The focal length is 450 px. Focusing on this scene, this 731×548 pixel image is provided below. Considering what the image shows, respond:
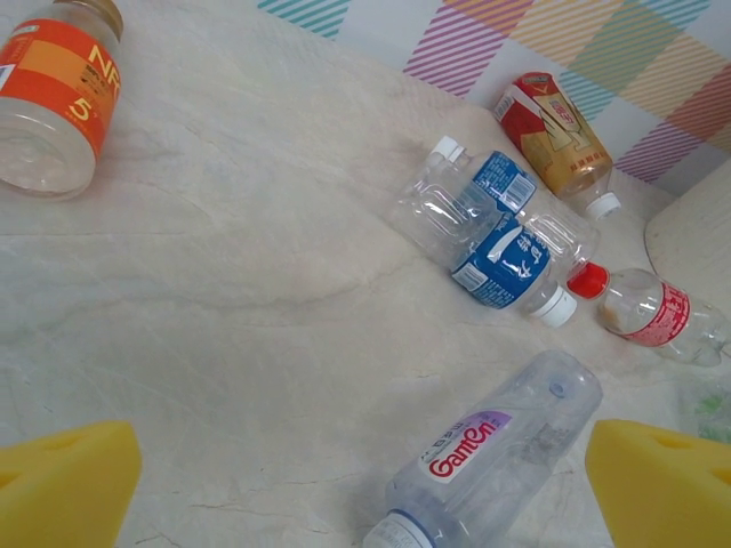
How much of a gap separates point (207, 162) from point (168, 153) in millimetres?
26

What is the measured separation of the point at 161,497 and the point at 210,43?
0.360 metres

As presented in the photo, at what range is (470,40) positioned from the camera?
49.9 centimetres

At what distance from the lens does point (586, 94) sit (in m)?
0.555

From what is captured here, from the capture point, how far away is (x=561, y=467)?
30.6cm

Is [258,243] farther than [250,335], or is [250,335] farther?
[258,243]

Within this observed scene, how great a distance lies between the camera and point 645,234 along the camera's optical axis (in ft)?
1.843

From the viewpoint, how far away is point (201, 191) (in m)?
0.300

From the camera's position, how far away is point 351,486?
23.9cm

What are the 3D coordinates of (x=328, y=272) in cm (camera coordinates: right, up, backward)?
(-2.1, 0.2, -31.1)

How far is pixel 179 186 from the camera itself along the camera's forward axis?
29.5 cm

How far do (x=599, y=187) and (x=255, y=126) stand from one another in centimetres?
36.1

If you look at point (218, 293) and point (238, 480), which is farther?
point (218, 293)

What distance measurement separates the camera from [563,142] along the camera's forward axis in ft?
1.565

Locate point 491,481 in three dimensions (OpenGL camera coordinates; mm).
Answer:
(66, -102, -220)

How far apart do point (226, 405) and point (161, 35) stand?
313 mm

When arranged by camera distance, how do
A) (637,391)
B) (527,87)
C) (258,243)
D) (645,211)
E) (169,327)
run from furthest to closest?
1. (645,211)
2. (527,87)
3. (637,391)
4. (258,243)
5. (169,327)
